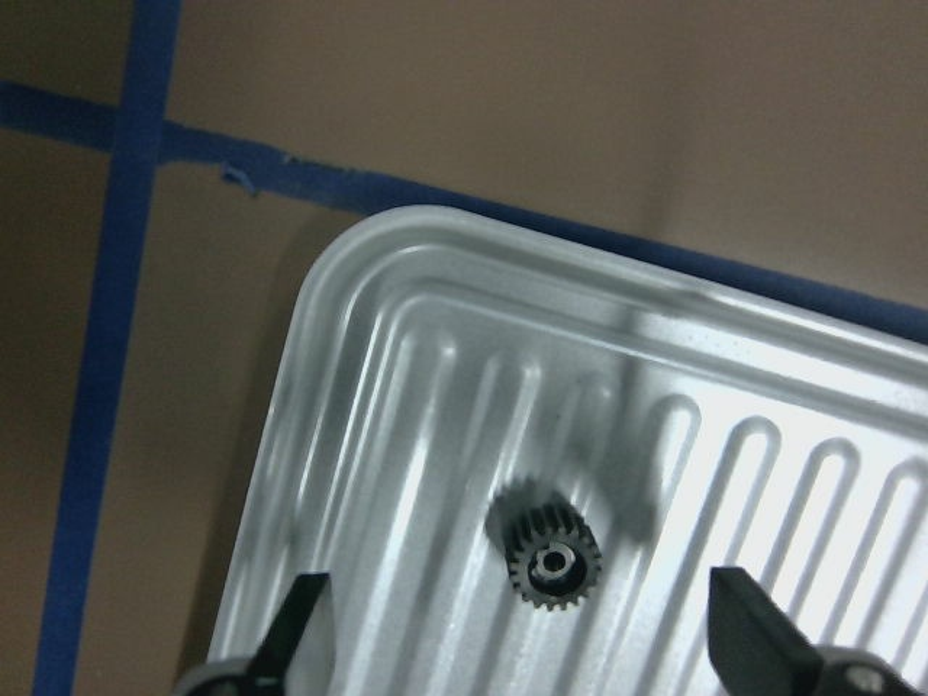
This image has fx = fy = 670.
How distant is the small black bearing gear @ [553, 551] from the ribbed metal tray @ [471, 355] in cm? 4.7 cm
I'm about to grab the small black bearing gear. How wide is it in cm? 2.0 cm
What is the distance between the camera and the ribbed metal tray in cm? 15.3 cm
